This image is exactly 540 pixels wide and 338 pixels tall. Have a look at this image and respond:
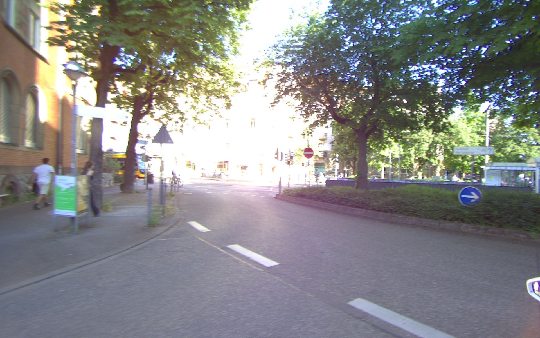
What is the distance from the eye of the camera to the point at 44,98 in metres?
12.8

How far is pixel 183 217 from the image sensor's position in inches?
345

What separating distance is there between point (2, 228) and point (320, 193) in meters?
10.7

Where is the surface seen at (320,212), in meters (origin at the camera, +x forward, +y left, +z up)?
(10.59, -1.85, -1.53)

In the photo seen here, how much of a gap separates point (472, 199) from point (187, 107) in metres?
16.2

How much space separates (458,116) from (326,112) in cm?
3796

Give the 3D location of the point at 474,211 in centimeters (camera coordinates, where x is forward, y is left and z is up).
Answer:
(796, -583, -112)

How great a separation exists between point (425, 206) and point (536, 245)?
9.46 ft

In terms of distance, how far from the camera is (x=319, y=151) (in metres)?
49.4

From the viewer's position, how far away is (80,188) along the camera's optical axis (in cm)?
639

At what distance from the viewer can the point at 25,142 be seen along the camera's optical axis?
11.8 metres

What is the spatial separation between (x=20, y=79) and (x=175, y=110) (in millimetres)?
10878

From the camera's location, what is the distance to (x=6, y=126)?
10.4 meters

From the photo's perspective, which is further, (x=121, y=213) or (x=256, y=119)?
(x=256, y=119)

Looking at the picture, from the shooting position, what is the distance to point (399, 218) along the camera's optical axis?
30.1 ft

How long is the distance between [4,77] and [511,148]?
51.8 metres

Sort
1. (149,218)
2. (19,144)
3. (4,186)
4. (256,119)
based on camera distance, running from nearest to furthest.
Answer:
(149,218)
(4,186)
(19,144)
(256,119)

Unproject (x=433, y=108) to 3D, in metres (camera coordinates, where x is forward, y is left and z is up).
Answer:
(12.32, -7.18, 2.69)

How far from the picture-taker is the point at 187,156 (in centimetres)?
5359

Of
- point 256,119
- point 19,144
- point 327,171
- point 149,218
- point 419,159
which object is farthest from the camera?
point 327,171

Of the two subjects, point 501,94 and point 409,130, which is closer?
point 501,94

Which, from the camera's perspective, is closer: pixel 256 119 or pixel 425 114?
pixel 425 114

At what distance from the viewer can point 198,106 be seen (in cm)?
1993
